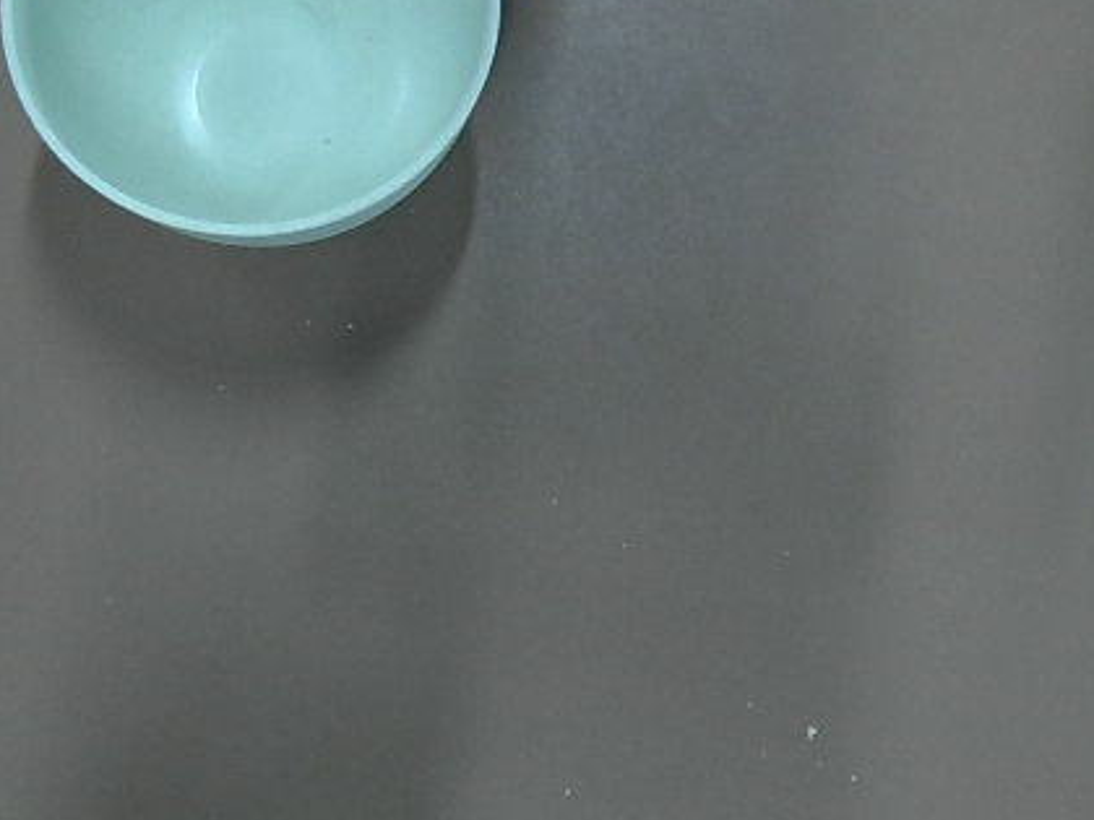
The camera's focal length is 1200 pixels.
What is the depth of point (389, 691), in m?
0.350
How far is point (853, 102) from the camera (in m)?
0.384
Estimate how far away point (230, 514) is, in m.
0.358
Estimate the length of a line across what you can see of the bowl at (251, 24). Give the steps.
True span ≈ 13.1 cm
Opposite edges: (3, 42), (493, 42)
Span in pixels = 493 − 3 = 490 px
